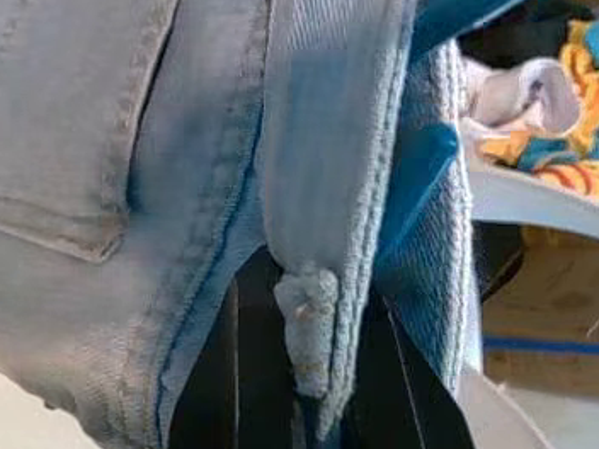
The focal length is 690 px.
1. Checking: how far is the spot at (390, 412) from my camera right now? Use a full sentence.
By my estimate, the spot at (390, 412) is 7 cm from the camera.
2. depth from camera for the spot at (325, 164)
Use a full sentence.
The camera is separated from the spot at (325, 164) by 9 cm.
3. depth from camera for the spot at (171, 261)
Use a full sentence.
In camera coordinates, the spot at (171, 261) has a depth of 13 cm.
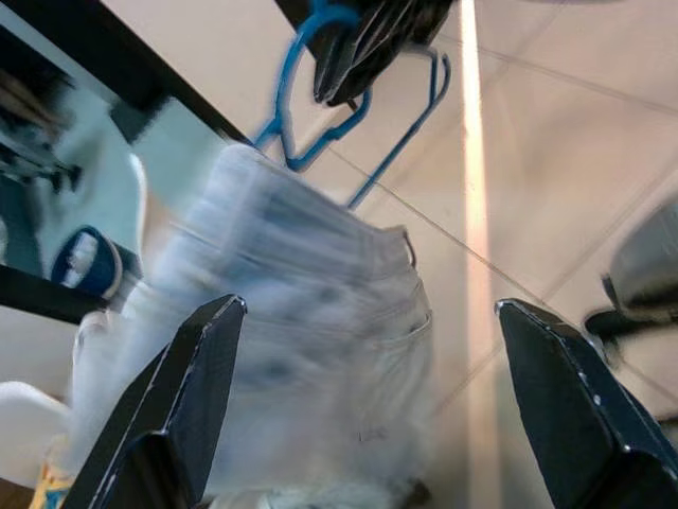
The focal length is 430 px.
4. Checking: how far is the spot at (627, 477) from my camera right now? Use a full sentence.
By my estimate, the spot at (627, 477) is 7 cm from the camera.
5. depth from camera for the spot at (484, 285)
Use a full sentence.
The camera is separated from the spot at (484, 285) by 100 cm.
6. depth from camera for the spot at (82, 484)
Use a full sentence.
In camera coordinates, the spot at (82, 484) has a depth of 6 cm.
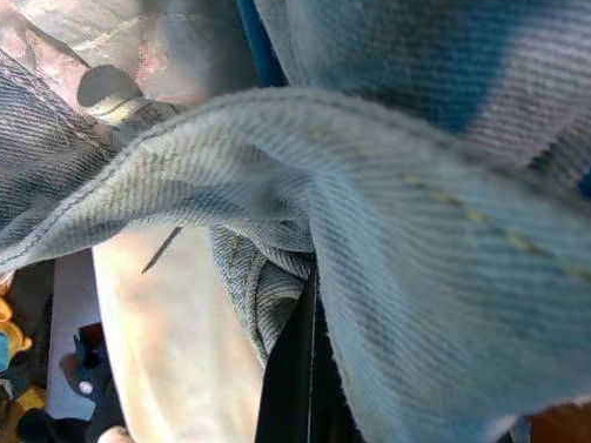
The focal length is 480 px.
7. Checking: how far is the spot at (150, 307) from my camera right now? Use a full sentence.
By my estimate, the spot at (150, 307) is 32 cm from the camera.
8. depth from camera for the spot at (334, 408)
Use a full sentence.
The camera is separated from the spot at (334, 408) by 7 cm.
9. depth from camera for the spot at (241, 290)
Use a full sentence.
In camera coordinates, the spot at (241, 290) has a depth of 11 cm.
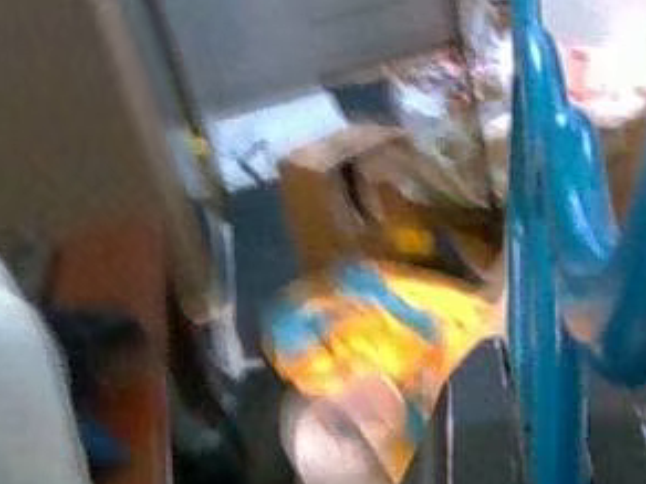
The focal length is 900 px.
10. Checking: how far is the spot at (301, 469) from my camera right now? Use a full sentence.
By my estimate, the spot at (301, 469) is 75 cm from the camera.
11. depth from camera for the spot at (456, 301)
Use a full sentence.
The camera is separated from the spot at (456, 301) by 85 cm.
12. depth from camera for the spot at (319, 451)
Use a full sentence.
In camera coordinates, the spot at (319, 451) has a depth of 75 cm.
